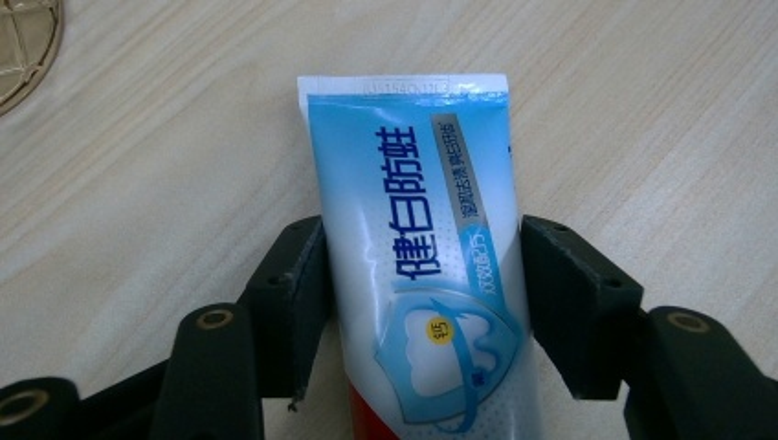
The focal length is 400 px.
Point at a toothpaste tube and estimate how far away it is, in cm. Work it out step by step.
Location: (411, 136)
Edges: (332, 266), (519, 248)
Size in pixels = sqrt((519 - 332)^2 + (266 - 248)^2) = 188 px
True size: about 4.0 cm
Depth = focal length * true size / size in pixels = 400 * 4.0 / 188 = 8.5 cm
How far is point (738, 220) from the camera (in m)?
0.113
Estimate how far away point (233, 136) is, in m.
0.118
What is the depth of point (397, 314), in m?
0.079
